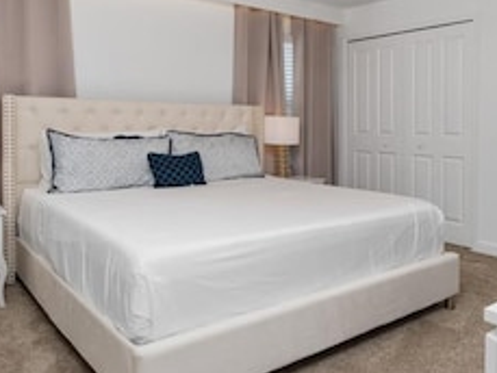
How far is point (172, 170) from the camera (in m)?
3.623
